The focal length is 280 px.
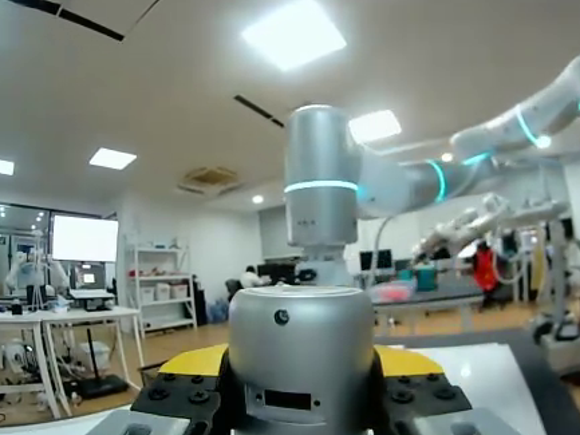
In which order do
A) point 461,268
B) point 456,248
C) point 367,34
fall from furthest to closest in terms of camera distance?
1. point 461,268
2. point 367,34
3. point 456,248

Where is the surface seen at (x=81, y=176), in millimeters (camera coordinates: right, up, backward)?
(-3387, 694, -3650)

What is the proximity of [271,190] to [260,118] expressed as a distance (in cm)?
245.5

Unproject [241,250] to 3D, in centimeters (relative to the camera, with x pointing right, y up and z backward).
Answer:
(-109.5, -75.5, -634.8)

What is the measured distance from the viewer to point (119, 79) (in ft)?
6.366

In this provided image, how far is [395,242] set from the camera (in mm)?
5101

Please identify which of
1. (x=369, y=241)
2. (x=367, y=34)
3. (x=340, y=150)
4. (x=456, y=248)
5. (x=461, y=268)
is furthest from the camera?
(x=369, y=241)

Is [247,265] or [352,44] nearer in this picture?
[352,44]

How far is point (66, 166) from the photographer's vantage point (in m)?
3.223

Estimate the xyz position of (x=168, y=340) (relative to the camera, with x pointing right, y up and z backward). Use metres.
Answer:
(-1.840, -1.810, -3.671)

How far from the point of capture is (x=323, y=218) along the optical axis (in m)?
0.344

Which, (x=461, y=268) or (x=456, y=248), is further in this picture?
(x=461, y=268)

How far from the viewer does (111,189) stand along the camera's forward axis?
4.455 metres

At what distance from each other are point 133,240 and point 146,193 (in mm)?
941

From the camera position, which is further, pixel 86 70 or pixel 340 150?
pixel 86 70

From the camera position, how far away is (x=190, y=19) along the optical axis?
1526mm

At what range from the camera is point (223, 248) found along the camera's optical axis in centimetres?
599.9

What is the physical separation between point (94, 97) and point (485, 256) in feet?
17.007

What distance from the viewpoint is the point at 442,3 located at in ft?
4.508

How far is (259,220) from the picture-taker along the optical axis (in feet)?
21.460

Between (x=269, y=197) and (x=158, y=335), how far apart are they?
3357 mm

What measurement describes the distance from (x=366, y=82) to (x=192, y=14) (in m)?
1.707

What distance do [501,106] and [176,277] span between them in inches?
225.19
